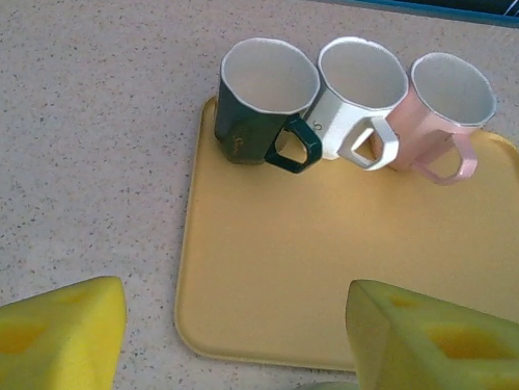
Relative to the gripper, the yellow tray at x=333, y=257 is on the right.
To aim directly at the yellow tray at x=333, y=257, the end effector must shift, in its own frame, down.
